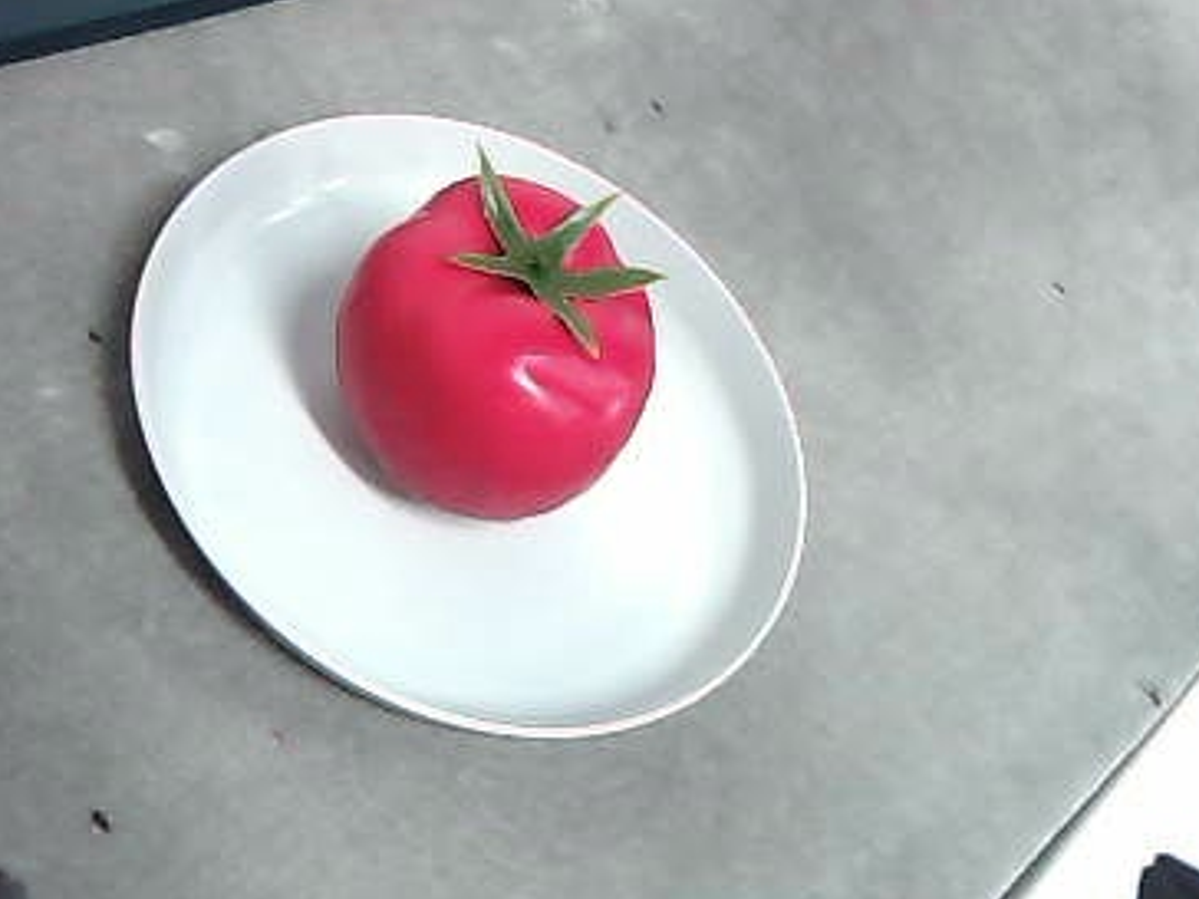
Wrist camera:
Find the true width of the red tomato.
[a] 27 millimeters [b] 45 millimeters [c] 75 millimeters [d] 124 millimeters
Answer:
[c] 75 millimeters
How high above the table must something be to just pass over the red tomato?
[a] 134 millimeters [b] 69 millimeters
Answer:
[b] 69 millimeters
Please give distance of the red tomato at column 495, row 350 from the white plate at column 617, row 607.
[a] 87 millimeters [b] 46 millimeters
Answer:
[a] 87 millimeters
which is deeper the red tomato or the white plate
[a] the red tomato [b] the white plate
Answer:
[b] the white plate
